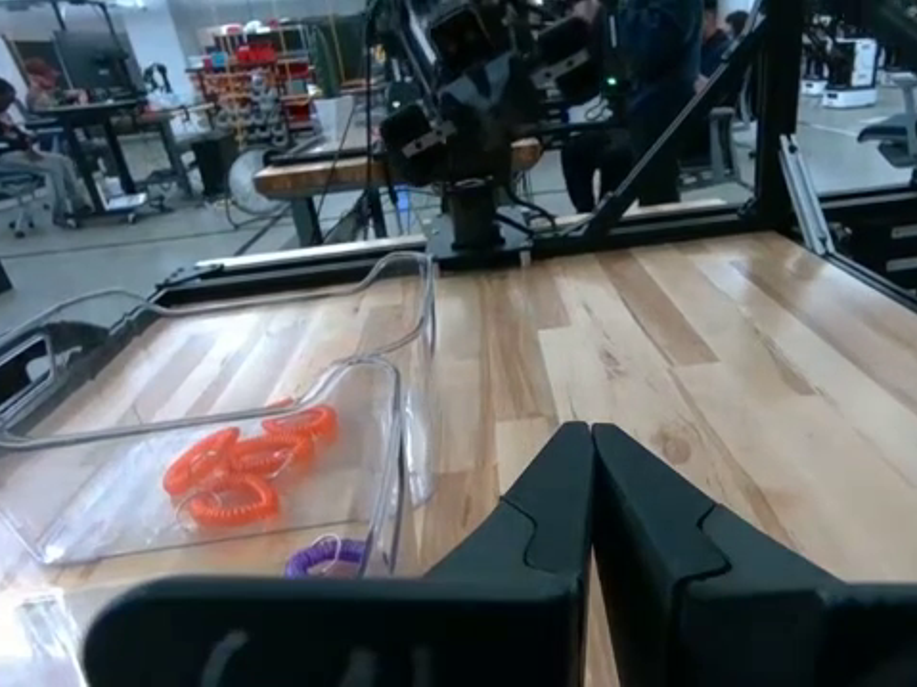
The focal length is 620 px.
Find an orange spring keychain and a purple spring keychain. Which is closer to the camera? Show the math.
Orange spring keychain: at (200, 460), depth ~ 40.5 cm
Purple spring keychain: at (335, 550), depth ~ 32.2 cm
Depths: 32.2 < 40.5
Answer: purple spring keychain
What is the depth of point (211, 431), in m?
0.46
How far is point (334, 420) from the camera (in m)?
0.45
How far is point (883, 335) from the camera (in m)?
0.49
